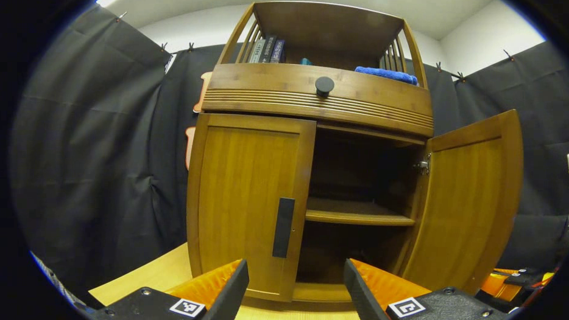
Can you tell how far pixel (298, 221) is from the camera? 39.0 cm.
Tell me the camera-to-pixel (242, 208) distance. 40.8 cm.
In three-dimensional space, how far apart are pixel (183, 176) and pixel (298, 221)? 89.6 cm.
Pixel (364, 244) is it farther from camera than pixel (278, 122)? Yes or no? Yes.
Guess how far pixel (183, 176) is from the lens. 103.1 cm.
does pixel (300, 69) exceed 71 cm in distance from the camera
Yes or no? No.
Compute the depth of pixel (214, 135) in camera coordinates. 42.3 cm.
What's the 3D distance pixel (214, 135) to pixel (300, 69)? 26.4 cm.
